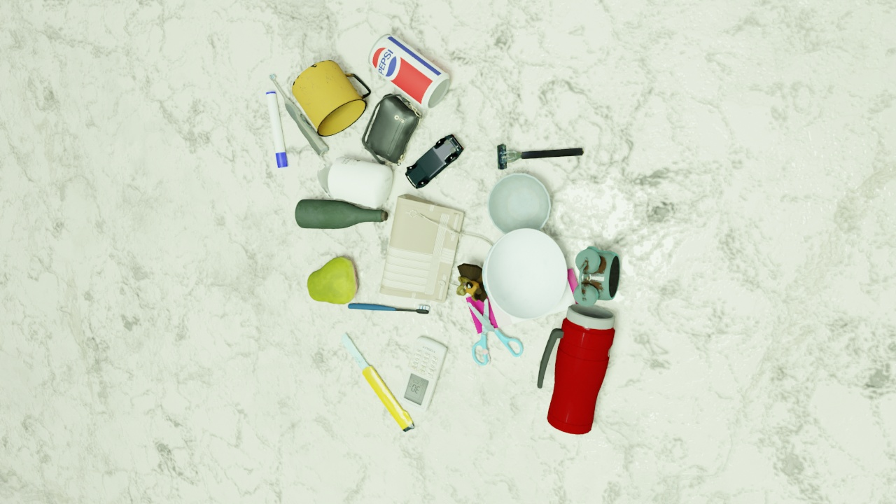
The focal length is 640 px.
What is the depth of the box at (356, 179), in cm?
114.9
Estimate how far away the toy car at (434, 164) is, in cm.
111.1
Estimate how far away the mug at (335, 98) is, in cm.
113.2
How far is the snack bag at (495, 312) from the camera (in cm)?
110.1
